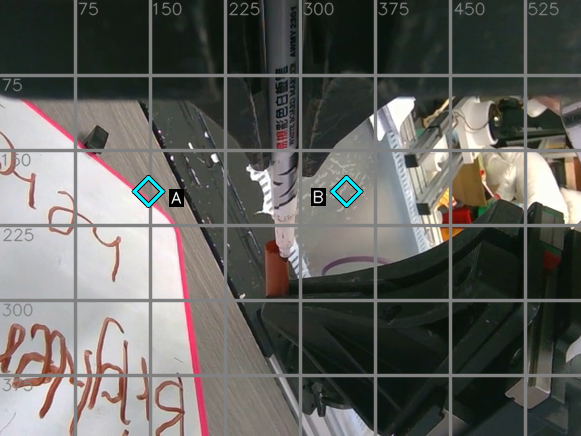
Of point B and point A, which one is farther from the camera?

point B

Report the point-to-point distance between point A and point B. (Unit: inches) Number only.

14.4

